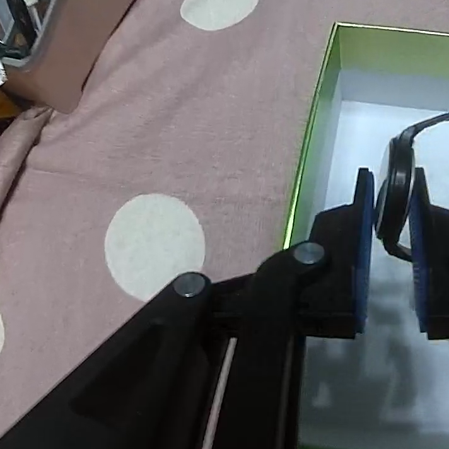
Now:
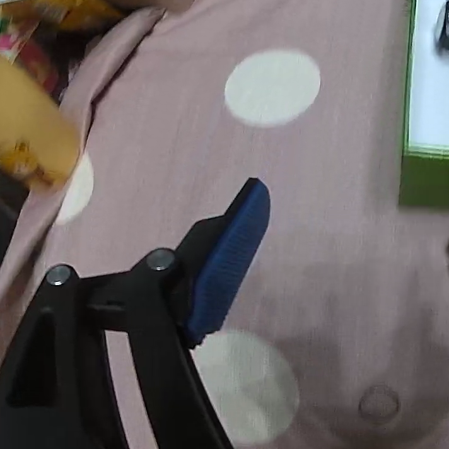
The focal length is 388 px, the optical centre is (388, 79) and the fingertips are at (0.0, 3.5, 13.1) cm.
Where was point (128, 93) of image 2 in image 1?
[22, 221]
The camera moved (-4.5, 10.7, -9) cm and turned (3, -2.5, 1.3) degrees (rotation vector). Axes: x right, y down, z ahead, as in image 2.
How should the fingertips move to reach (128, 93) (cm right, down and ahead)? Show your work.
In image 1: (22, 221)
Lens distortion: too large to triangulate
Estimated depth: about 26.5 cm
Right of the camera: about -21.2 cm
Down from the camera: about 1.1 cm
From the fingertips = (right, down, depth) - fingertips = (-21.2, 1.1, 26.5) - (0.0, 3.5, 13.1) = (-21.2, -2.4, 13.4) cm
Is that point where the fingertips would close? no
